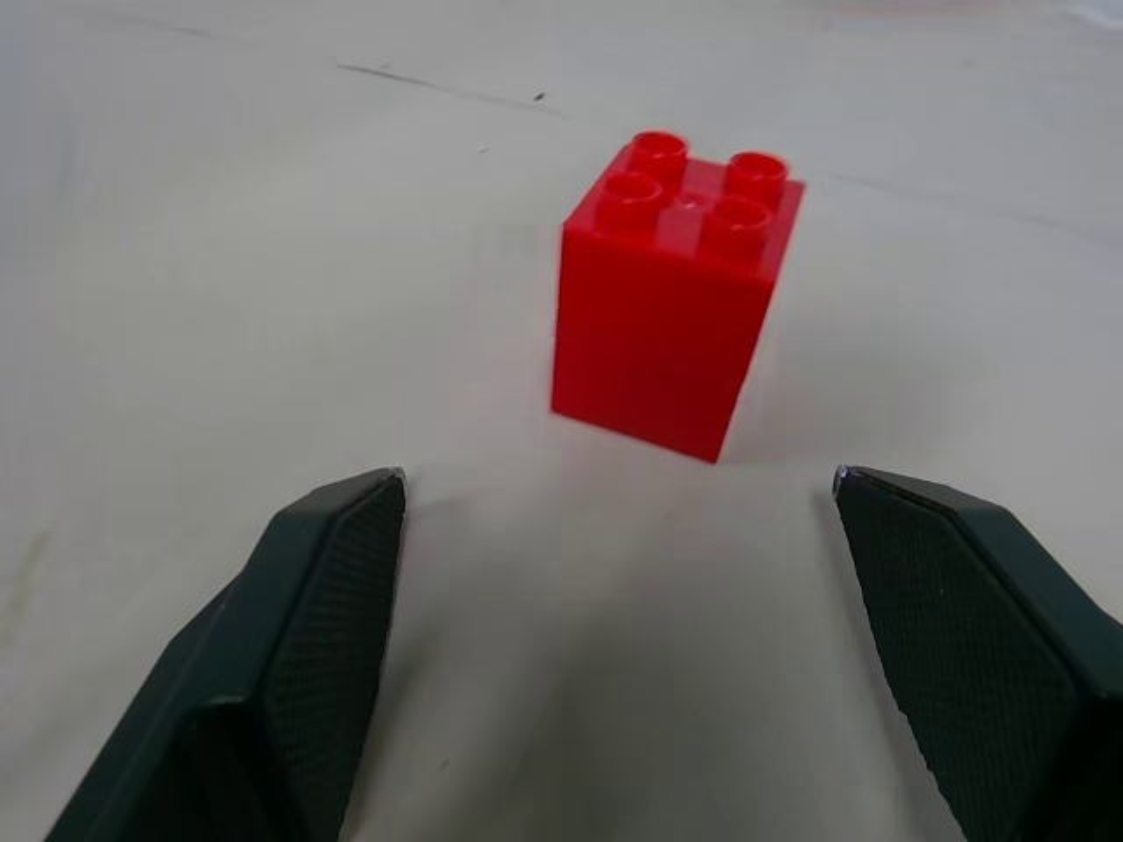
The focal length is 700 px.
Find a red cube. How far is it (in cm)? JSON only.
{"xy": [676, 237], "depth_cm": 9.5}
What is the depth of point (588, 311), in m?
0.11
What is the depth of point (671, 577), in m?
0.10
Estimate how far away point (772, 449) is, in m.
0.12
